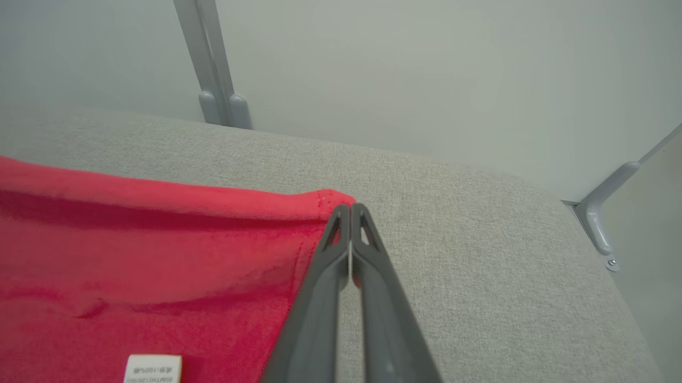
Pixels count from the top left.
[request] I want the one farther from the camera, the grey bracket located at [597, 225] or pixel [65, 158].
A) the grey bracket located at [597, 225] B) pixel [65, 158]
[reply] A) the grey bracket located at [597, 225]
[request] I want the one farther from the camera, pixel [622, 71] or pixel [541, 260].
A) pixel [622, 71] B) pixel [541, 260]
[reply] A) pixel [622, 71]
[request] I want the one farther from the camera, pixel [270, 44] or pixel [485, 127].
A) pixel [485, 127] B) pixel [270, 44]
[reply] A) pixel [485, 127]
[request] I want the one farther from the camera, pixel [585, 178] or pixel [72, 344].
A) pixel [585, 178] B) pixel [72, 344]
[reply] A) pixel [585, 178]
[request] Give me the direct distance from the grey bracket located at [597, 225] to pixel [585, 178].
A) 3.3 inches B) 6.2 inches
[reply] B) 6.2 inches
